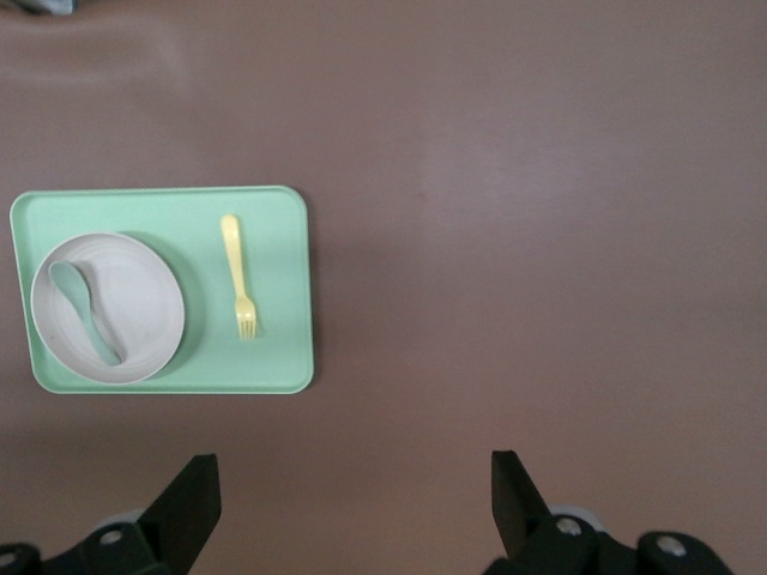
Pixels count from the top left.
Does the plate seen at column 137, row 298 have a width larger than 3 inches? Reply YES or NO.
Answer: YES
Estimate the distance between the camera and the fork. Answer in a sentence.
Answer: The distance from the camera to the fork comes out to 22.6 inches.
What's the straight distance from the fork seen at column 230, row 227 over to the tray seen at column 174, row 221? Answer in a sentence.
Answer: Going straight from the fork seen at column 230, row 227 to the tray seen at column 174, row 221 covers 2.9 inches.
